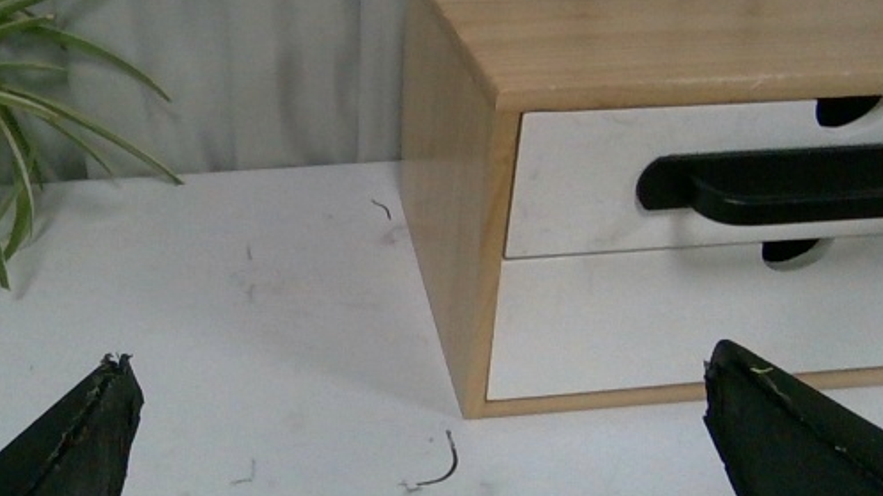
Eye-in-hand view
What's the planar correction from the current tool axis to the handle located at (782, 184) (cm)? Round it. right 19 cm, then down 8 cm
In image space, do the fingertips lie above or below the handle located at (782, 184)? below
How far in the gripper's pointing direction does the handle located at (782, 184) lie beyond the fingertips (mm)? 204 mm
